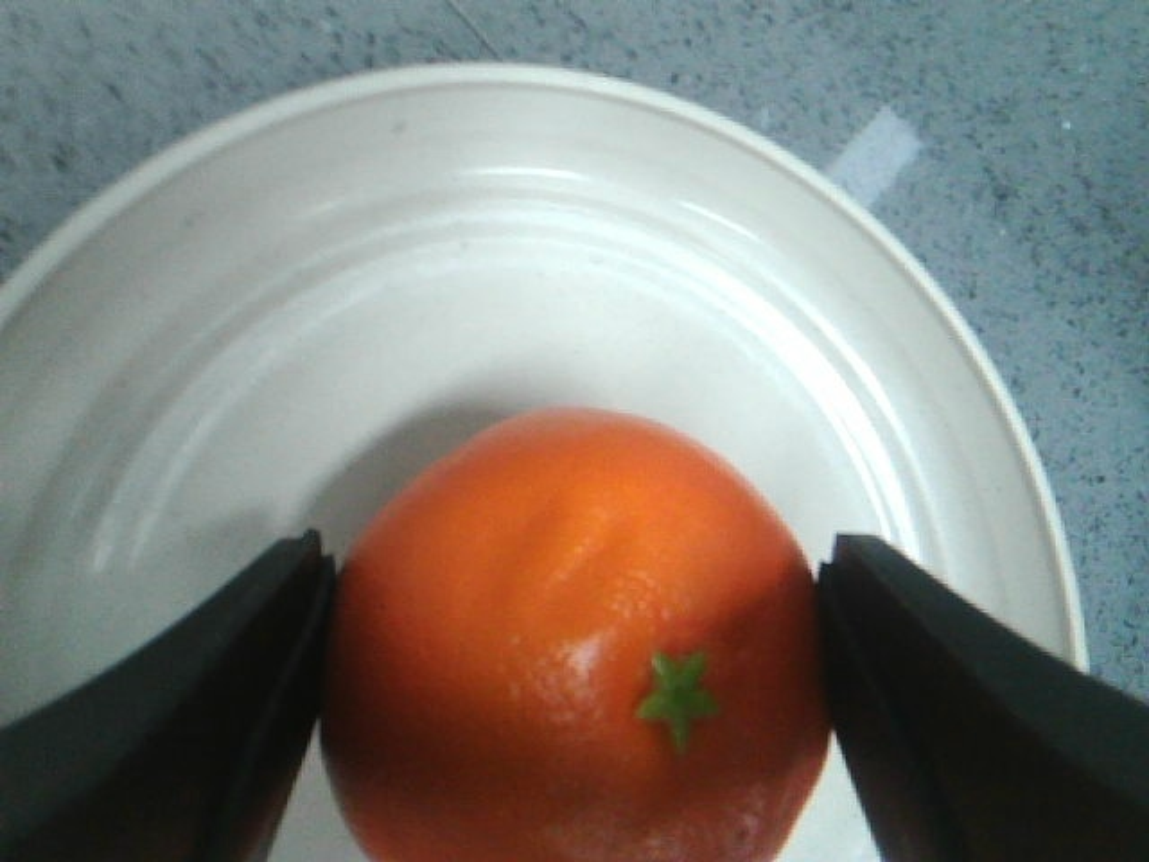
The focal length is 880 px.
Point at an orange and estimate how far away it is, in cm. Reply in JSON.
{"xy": [571, 672], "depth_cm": 9.4}
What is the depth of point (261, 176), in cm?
13.5
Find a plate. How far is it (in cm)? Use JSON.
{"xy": [381, 264], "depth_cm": 15.5}
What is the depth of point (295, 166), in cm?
13.8
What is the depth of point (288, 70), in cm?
16.3
